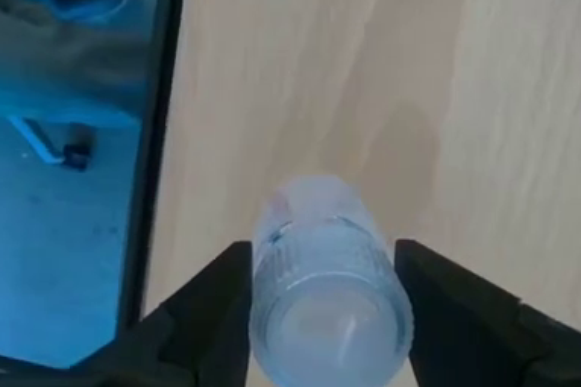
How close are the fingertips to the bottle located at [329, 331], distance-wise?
2.5 cm
